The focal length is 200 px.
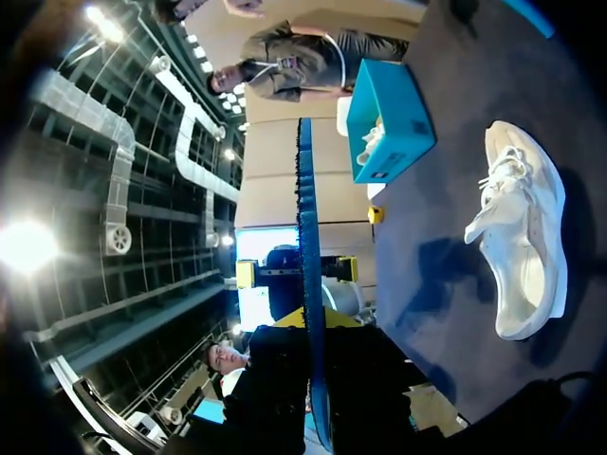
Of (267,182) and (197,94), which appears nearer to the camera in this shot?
(267,182)

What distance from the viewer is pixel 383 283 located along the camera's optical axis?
849 mm

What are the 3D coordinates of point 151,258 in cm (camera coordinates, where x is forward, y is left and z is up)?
(384.5, 430.4, -65.5)

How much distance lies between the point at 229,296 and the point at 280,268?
7.31 m

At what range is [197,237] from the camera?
5796 mm

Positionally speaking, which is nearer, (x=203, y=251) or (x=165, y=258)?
(x=165, y=258)

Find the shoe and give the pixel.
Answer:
[524,238]

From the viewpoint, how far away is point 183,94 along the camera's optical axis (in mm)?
3584

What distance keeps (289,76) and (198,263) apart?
651.7cm

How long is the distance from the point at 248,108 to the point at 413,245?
2602 mm

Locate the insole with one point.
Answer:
(308, 275)

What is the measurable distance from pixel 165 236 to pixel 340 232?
5018 mm

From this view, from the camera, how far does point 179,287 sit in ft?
16.10

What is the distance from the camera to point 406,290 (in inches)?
24.31

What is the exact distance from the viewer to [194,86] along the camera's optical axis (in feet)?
13.00

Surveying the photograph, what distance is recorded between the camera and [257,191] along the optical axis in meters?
2.17

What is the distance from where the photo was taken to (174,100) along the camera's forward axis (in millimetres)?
3483

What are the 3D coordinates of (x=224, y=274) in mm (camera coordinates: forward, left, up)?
(6592, 3353, -1497)

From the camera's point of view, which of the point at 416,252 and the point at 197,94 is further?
the point at 197,94
